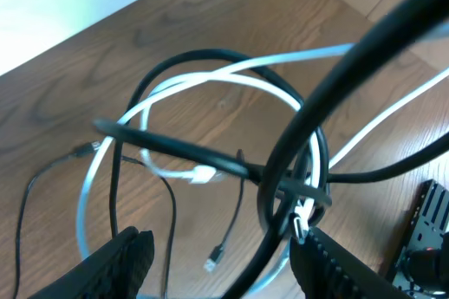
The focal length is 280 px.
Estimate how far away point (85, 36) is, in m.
0.559
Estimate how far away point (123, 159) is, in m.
0.477
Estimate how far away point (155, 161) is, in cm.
48.8
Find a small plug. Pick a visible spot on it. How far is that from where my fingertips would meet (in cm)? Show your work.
Where the fingertips would meet: at (220, 243), depth ~ 9.5 cm
Small plug: at (217, 251), depth ~ 45.0 cm
Forward = object depth - fingertip depth = 45.0 - 9.5 = 35.5 cm
Right of the fingertips ~ -0.7 cm
Down from the fingertips ~ 14.0 cm
Total distance = sqrt(forward**2 + right**2 + down**2) = sqrt(35.5**2 + (-0.7)**2 + 14.0**2) = 38.2 cm
